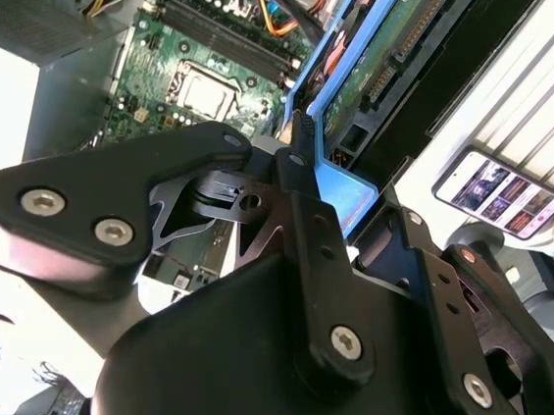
Q1. I need the width of the phone at (478, 184).
A) 4 cm
B) 8 cm
C) 2 cm
A1. B) 8 cm

